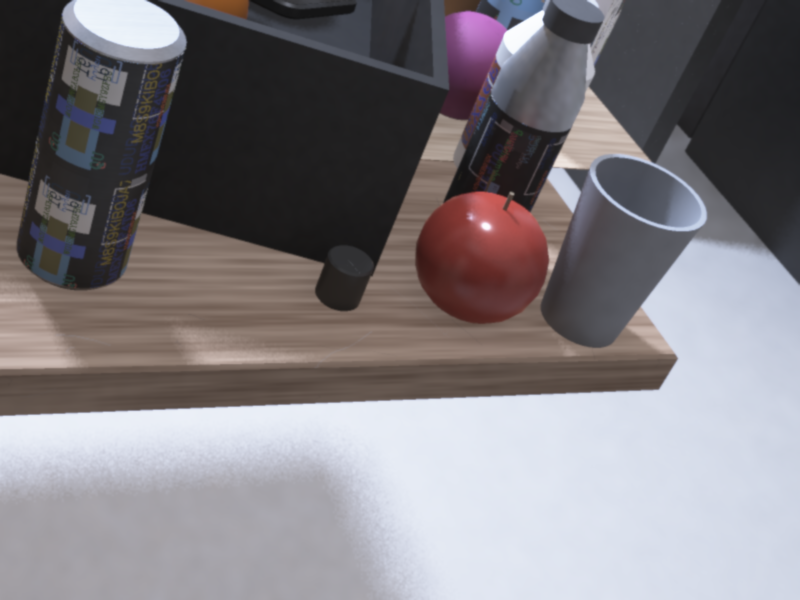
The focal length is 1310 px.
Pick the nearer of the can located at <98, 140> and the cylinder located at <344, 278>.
The can.

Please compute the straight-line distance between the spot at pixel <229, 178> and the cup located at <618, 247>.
8.0 inches.

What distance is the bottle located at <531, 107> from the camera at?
27.4 inches.

